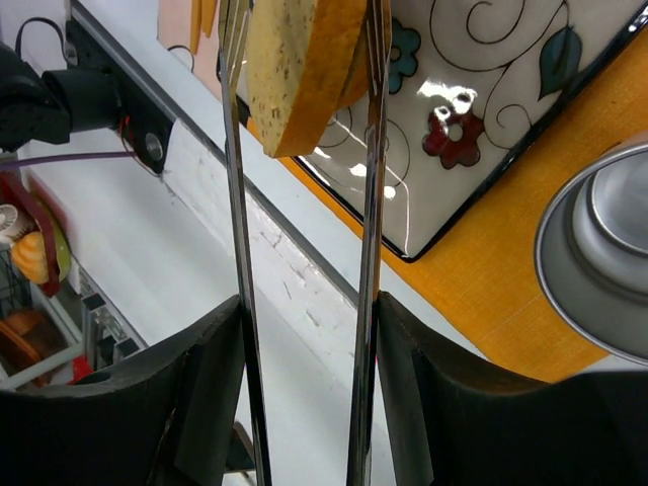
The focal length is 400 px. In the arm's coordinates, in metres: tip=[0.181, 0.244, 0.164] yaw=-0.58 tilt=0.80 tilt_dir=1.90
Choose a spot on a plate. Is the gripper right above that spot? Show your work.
Plate: pixel (476, 91)
Going straight down, the gripper lands at: (447, 211)
Offset right in the image ≈ 0.009 m
Offset up in the image ≈ 0.067 m
Image right, in the arm's axes = (cos(yaw), sin(yaw)) = (cos(-0.58), sin(-0.58)) = (0.836, -0.548)
Image up, in the arm's axes = (-sin(yaw), cos(yaw)) = (0.548, 0.836)
Move = offset right * image right + offset up * image up = 0.009 * (0.836, -0.548) + 0.067 * (0.548, 0.836) = (0.044, 0.051) m
Target = tip + move = (0.181, 0.244) + (0.044, 0.051) = (0.225, 0.295) m
Distance to move = sqrt(0.044^2 + 0.051^2) = 0.067 m
Lined up (within 0.02 m)? 0.067 >= 0.02, so no
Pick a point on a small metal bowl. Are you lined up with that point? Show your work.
Small metal bowl: pixel (597, 254)
Going straight down, the gripper lands at: (447, 211)
Offset right in the image ≈ 0.078 m
Offset up in the image ≈ 0.000 m
Image right, in the arm's axes = (cos(yaw), sin(yaw)) = (cos(-0.58), sin(-0.58)) = (0.836, -0.548)
Image up, in the arm's axes = (-sin(yaw), cos(yaw)) = (0.548, 0.836)
Move = offset right * image right + offset up * image up = 0.078 * (0.836, -0.548) + 0.000 * (0.548, 0.836) = (0.065, -0.043) m
Target = tip + move = (0.181, 0.244) + (0.065, -0.043) = (0.246, 0.201) m
Distance to move = sqrt(0.065^2 + (-0.043)^2) = 0.078 m
Lined up (within 0.02 m)? 0.078 >= 0.02, so no
